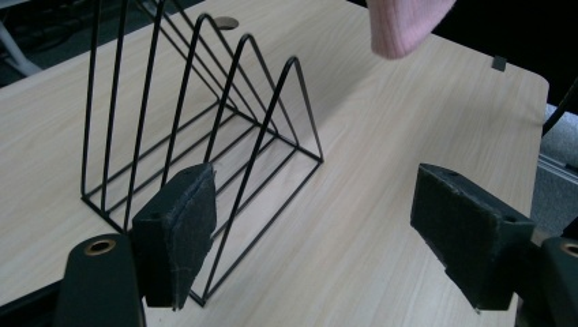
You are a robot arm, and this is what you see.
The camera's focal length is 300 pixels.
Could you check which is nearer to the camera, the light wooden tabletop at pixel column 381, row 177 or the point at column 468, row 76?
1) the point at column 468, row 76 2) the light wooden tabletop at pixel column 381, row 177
2

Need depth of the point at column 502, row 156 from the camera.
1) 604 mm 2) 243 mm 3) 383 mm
3

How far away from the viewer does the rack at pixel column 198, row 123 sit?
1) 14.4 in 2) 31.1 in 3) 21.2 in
1

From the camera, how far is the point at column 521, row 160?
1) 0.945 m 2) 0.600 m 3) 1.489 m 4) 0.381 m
4

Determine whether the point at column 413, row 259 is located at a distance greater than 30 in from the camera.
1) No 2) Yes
1

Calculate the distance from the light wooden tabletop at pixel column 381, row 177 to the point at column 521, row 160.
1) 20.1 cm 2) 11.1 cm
1

